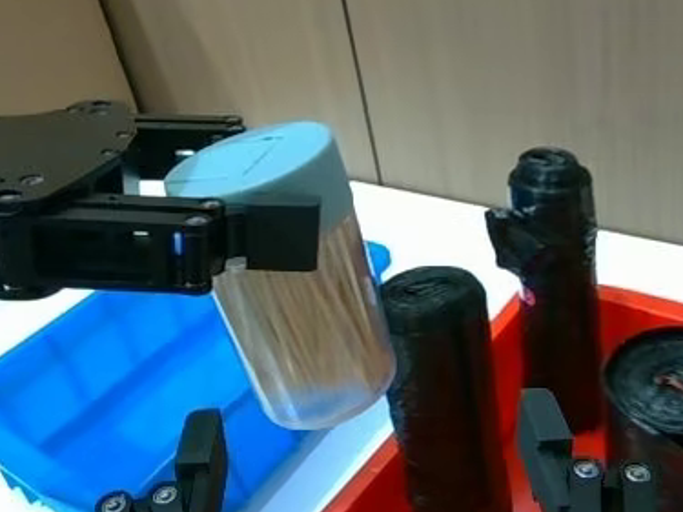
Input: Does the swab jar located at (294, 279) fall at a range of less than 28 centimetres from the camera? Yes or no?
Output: yes
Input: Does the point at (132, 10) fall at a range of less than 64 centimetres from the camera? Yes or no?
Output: no
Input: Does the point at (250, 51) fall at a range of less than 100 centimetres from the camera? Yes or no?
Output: yes
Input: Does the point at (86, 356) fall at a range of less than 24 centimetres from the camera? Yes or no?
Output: no
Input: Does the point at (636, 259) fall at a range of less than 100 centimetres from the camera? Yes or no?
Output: yes
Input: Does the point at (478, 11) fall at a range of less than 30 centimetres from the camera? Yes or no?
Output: no
